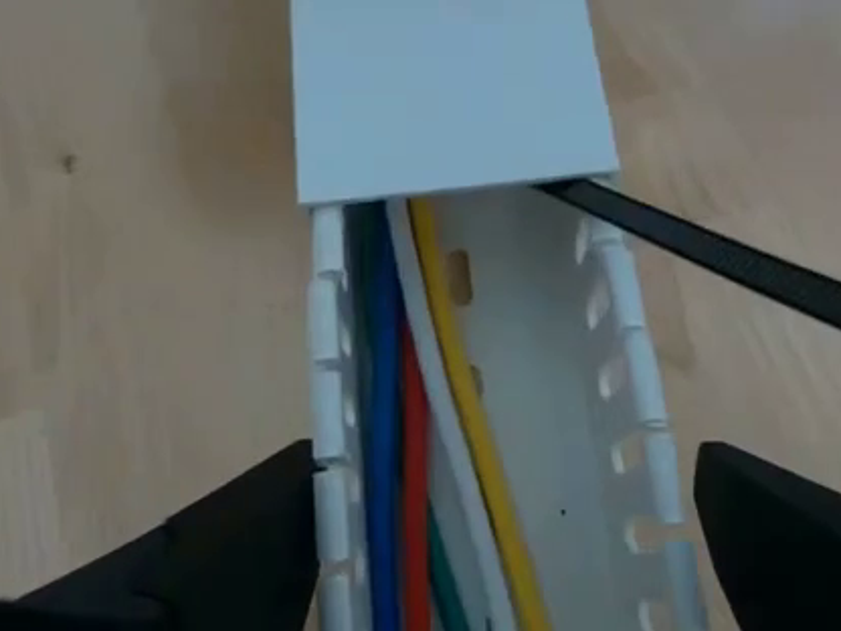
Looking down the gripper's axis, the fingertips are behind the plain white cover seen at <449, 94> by two centimetres.
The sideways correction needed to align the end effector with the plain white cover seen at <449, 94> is one centimetre left.
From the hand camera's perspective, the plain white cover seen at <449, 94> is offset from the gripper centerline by six centimetres up.
